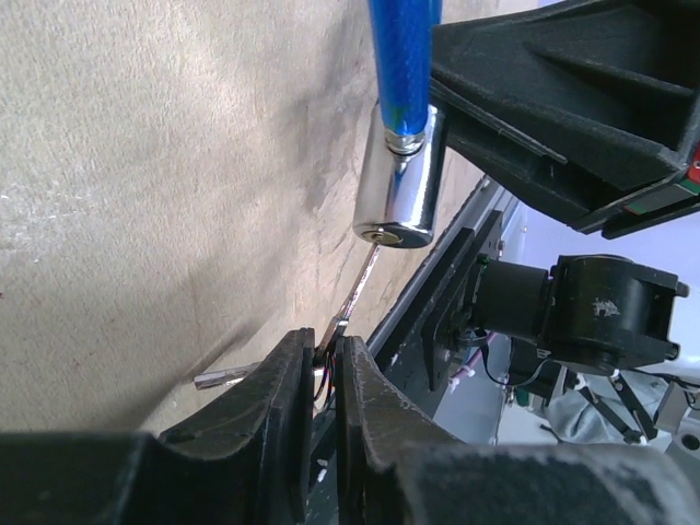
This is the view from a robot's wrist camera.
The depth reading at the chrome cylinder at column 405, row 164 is 0.134 metres.
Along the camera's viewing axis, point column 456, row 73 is 0.139 metres out.
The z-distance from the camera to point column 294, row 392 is 0.102 metres.
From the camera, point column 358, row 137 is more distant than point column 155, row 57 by 0.096 metres.
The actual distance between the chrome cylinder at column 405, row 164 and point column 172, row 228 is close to 0.066 metres.
